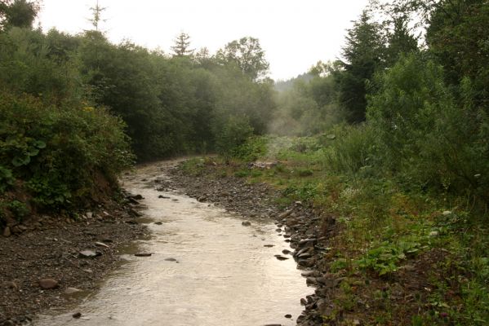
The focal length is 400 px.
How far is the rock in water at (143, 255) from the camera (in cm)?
845.3
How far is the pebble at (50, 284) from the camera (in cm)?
646.1
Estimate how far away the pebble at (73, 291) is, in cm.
648.2
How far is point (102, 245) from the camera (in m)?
8.602
